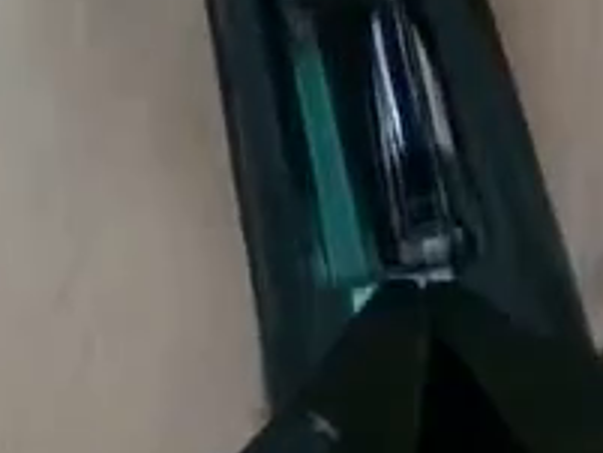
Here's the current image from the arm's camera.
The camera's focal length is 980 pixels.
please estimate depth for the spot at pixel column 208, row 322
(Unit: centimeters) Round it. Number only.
14
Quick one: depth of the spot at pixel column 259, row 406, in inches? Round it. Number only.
5
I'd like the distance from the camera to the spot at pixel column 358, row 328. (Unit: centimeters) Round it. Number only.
9
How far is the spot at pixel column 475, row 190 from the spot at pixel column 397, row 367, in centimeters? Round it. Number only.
5
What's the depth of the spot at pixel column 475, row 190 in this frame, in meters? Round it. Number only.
0.12
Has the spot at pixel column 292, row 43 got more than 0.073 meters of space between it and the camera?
yep
